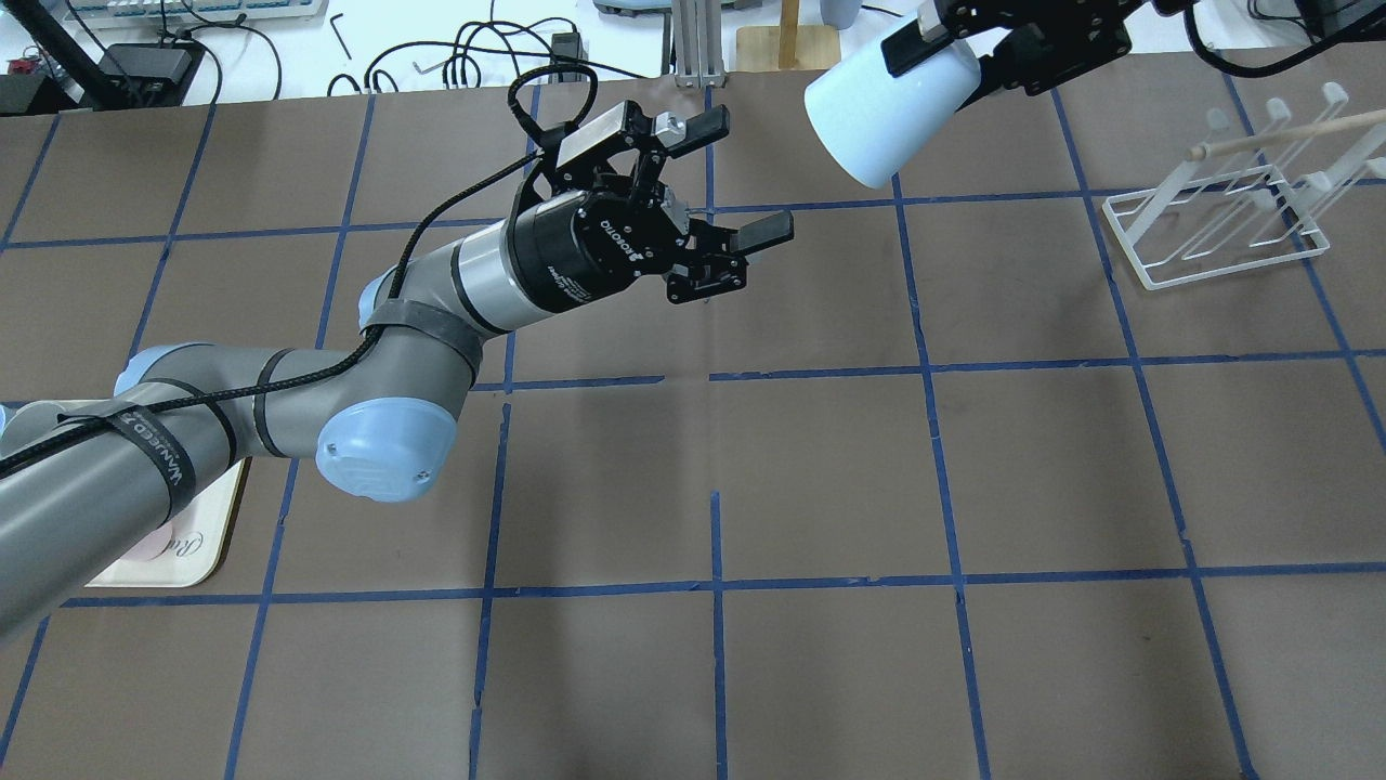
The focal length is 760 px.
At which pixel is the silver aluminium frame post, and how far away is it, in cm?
(698, 24), 97.0 cm
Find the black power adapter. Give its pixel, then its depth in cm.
(132, 75), 122.2 cm
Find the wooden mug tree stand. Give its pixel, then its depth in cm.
(790, 44), 114.8 cm
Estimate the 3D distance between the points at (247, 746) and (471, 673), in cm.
22.7
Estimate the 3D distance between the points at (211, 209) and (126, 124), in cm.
22.9
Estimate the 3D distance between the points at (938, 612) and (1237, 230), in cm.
60.1
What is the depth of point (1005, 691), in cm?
73.0
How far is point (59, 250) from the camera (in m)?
1.020
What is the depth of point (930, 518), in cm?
80.3
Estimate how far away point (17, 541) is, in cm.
34.9
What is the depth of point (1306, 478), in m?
0.800
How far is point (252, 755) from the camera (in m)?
0.743
